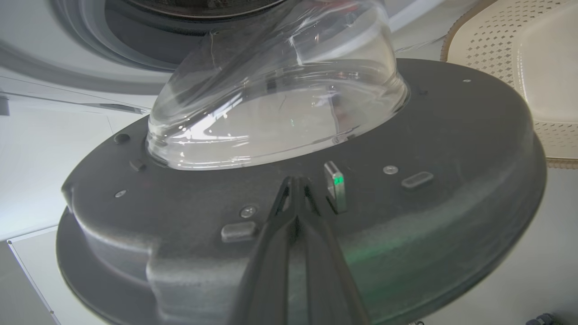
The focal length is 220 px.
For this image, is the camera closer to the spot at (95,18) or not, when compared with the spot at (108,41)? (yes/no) Yes
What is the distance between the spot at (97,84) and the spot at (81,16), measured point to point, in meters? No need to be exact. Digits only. 0.11
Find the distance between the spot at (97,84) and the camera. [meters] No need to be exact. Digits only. 0.28
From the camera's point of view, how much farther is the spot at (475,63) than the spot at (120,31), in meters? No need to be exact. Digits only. 0.10
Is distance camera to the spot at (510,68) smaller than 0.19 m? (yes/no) No
